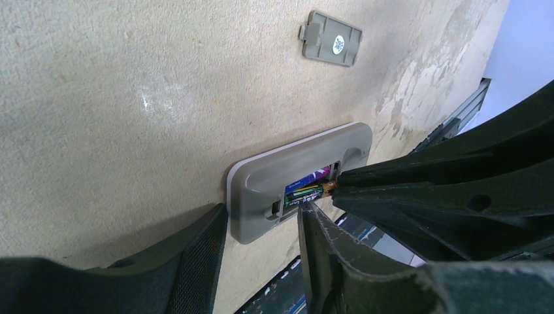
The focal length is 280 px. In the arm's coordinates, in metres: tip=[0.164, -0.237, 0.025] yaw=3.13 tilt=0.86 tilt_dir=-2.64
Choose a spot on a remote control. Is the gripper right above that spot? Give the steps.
Remote control: at (261, 180)
Going straight down, the gripper lands at: (265, 205)
Offset right in the picture ≈ -0.001 m
Offset up in the picture ≈ 0.015 m
Picture right, in the arm's axes = (cos(yaw), sin(yaw)) = (cos(3.13), sin(3.13)) = (-1.000, 0.012)
Picture up, in the arm's axes = (-sin(yaw), cos(yaw)) = (-0.012, -1.000)
Move = offset right × picture right + offset up × picture up = -0.001 × (-1.000, 0.012) + 0.015 × (-0.012, -1.000) = (0.001, -0.015) m
Goal = tip + move = (0.164, -0.237) + (0.001, -0.015) = (0.165, -0.252) m
Length of the move = √(0.001² + (-0.015)²) = 0.015 m
Lined up (within 0.02 m)? 0.015 < 0.02, so yes
